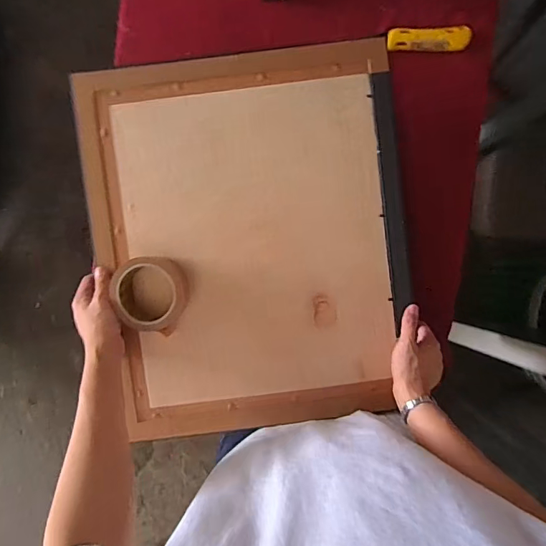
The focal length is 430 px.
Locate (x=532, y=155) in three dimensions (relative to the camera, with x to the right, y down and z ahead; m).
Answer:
(0.610, -0.275, 1.004)

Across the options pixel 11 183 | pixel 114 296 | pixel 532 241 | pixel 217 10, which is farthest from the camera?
pixel 11 183

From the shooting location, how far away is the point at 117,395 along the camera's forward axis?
55.0 cm

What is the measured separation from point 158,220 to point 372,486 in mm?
446

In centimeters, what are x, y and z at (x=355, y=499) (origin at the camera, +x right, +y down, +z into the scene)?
(7.1, 19.6, 36.9)

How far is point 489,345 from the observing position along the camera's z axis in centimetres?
99.9

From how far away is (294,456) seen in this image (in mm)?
504

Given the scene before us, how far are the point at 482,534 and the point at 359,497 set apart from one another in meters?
0.10

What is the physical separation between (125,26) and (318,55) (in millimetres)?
334

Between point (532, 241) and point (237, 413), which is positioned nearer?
point (237, 413)

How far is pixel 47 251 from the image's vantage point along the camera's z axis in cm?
146.9

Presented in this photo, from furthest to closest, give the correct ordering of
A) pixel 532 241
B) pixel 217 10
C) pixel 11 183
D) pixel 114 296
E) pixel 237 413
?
pixel 11 183, pixel 532 241, pixel 217 10, pixel 237 413, pixel 114 296

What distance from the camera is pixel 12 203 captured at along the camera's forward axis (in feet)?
4.62

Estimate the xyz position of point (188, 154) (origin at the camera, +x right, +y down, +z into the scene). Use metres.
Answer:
(-0.124, -0.173, 0.625)

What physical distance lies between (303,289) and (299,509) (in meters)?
0.31

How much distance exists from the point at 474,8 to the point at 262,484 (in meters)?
0.75

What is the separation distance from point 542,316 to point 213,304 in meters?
0.75

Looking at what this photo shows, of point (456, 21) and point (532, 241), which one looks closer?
point (456, 21)

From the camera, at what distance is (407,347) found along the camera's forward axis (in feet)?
1.95

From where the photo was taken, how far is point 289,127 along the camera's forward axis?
2.063 feet

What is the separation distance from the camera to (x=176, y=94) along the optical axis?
622mm

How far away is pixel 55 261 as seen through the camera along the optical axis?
148.6 cm

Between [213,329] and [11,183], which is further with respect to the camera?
[11,183]
